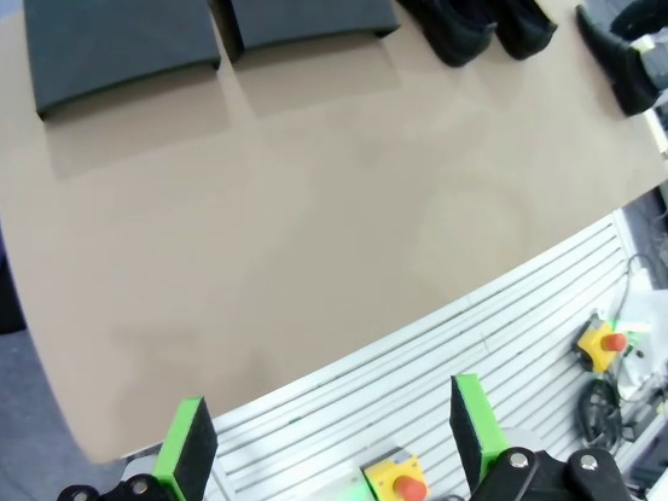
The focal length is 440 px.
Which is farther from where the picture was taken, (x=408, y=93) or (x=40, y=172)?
(x=408, y=93)

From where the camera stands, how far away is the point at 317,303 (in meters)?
0.495

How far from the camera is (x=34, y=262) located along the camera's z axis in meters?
0.403

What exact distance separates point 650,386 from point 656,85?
69.7 centimetres

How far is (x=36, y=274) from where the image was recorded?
0.402 m

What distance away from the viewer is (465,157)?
59.7 centimetres

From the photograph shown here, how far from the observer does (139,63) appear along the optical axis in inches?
16.08

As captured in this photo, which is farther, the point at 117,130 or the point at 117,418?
the point at 117,130

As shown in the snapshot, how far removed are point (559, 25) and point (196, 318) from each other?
2.884ft

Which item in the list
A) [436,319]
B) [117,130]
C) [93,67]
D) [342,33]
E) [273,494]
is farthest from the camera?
[436,319]

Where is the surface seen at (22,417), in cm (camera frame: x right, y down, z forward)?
(-97.4, 50.9, 105.3)

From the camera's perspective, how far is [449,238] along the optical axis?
56.5cm

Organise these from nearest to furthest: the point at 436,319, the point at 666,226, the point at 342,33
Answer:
1. the point at 342,33
2. the point at 436,319
3. the point at 666,226

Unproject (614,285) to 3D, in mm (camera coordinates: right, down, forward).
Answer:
(632, 71, 848)

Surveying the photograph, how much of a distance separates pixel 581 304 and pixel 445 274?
45.2cm

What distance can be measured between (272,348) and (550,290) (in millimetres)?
580

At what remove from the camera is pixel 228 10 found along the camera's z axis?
462mm

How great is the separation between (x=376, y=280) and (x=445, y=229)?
0.122 meters

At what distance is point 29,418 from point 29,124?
3.594 ft

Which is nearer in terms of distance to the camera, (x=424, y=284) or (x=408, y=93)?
(x=424, y=284)

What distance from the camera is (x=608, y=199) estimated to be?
27.30 inches

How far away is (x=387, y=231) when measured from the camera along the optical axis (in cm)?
53.8

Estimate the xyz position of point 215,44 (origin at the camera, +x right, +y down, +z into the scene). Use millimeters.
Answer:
(-129, -230, 437)
